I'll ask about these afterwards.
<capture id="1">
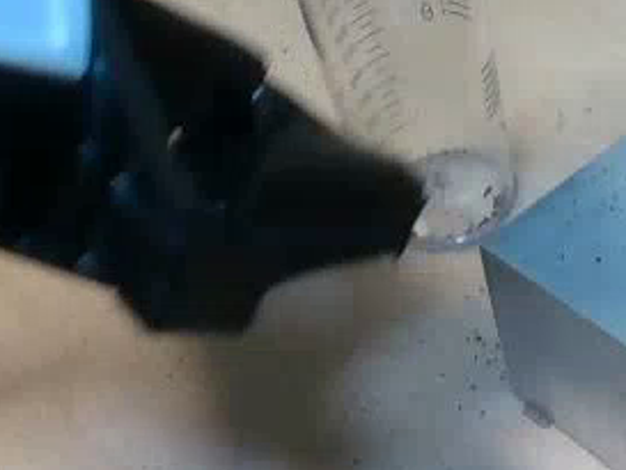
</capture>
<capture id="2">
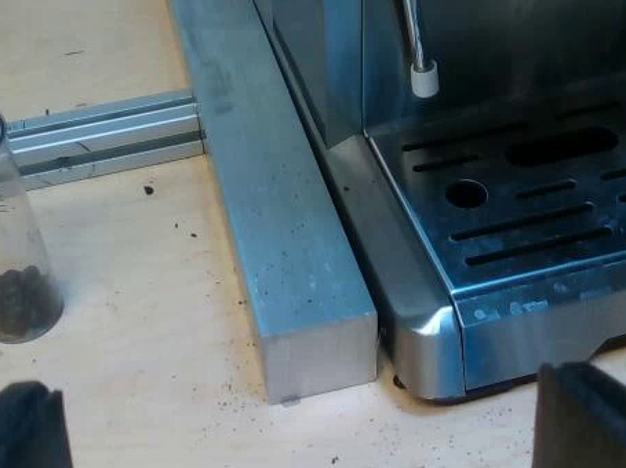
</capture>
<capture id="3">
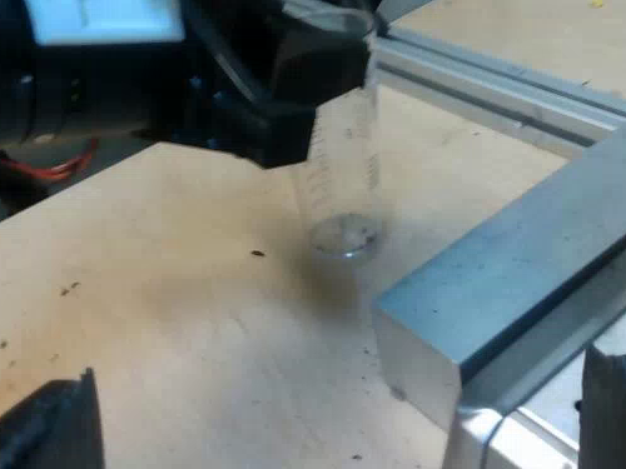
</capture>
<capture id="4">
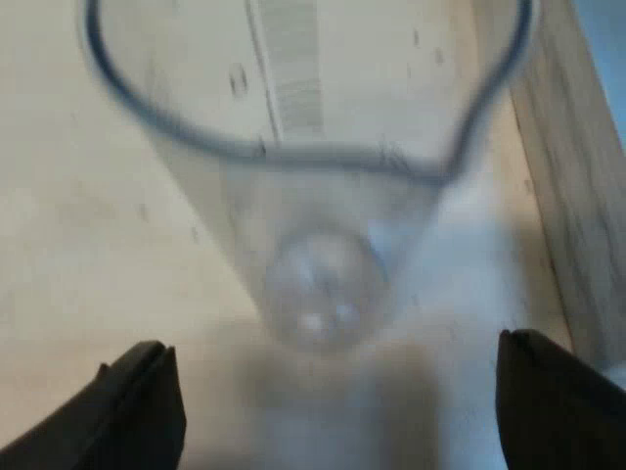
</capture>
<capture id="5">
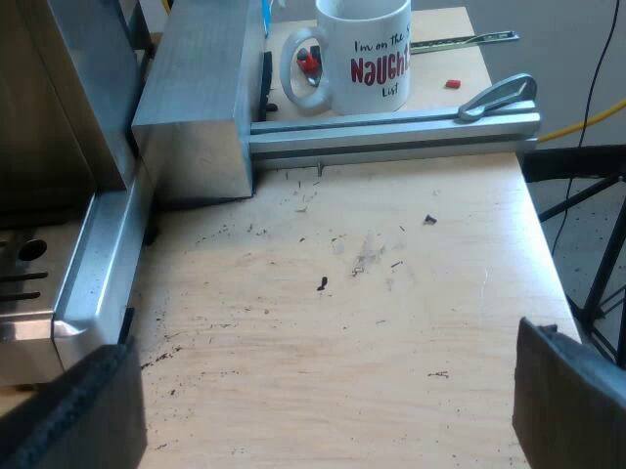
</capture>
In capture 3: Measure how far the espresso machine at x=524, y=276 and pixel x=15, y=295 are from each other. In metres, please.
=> ~0.288 m
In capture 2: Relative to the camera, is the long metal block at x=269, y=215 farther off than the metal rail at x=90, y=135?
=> no
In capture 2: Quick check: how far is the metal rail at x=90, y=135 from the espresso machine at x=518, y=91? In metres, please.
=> ~0.235 m
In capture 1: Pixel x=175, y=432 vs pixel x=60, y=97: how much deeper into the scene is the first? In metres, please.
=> ~0.089 m
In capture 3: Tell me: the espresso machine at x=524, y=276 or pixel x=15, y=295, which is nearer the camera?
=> the espresso machine at x=524, y=276
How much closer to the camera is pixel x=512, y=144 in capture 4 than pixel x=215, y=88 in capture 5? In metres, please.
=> 0.272 m
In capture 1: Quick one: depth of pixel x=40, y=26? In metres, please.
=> ~0.264 m
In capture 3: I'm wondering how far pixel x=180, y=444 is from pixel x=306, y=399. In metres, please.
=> ~0.058 m
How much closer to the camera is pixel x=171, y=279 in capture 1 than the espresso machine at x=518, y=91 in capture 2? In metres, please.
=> 0.182 m
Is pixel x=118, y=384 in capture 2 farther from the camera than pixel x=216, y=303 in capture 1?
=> yes
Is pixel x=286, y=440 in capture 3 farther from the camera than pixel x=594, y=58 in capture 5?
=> no
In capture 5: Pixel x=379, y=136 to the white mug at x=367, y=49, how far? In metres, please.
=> ~0.077 m
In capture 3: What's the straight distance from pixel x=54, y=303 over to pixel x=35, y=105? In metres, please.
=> ~0.210 m
